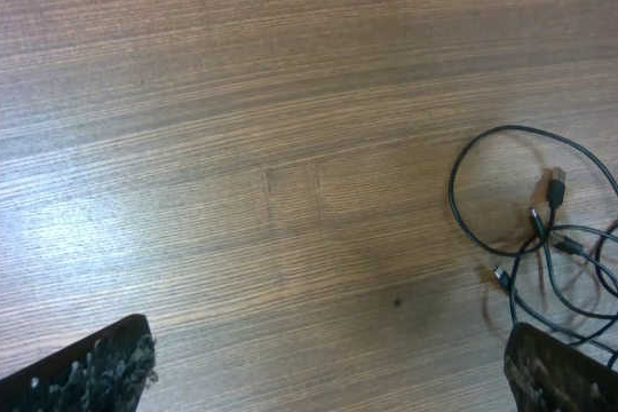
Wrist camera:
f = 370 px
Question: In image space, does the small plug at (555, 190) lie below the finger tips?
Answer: no

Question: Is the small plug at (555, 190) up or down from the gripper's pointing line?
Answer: down

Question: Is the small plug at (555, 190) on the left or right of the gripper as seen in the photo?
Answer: right

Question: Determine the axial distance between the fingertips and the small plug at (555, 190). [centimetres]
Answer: 20.7

